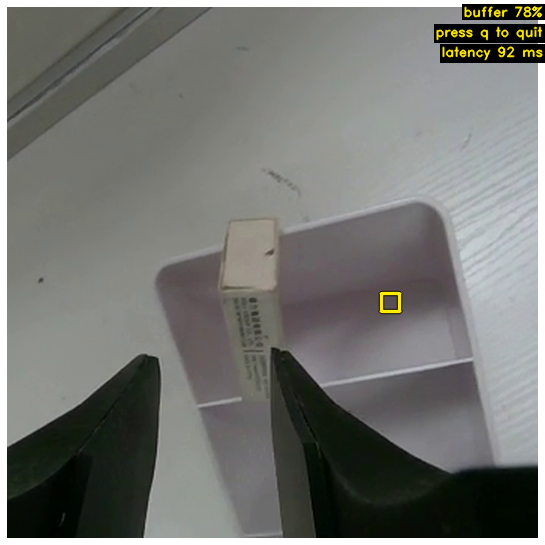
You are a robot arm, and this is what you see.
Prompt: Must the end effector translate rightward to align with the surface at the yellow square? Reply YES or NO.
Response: YES

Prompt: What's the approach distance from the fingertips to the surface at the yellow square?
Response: The remaining forward travel before the fingers are even with the surface at the yellow square is 102mm.

